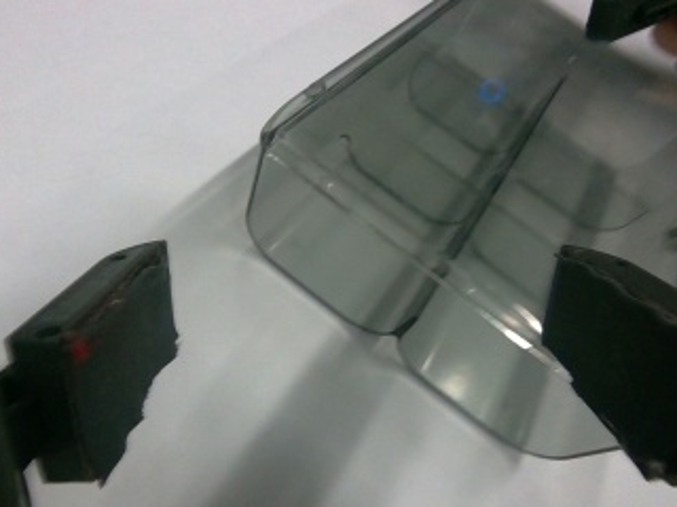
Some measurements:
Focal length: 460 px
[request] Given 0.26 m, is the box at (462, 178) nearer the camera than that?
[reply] Yes.
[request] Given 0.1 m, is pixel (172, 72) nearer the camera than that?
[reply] No.
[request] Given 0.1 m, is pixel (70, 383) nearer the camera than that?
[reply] Yes.
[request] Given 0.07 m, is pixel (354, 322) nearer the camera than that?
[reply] No.
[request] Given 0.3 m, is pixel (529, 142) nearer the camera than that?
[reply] Yes.
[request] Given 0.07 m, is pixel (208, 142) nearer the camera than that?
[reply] No.
